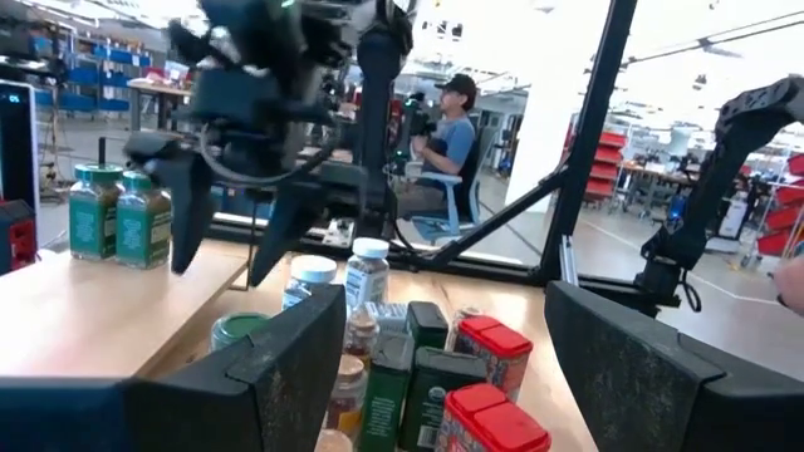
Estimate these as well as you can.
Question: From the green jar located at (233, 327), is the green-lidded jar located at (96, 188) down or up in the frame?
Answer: up

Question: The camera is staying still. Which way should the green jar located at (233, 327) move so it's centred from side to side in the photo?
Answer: right

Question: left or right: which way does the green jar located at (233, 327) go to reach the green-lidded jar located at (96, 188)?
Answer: left

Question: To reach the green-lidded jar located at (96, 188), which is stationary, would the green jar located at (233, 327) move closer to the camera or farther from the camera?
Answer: farther

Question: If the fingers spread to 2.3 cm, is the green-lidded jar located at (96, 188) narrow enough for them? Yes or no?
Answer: No

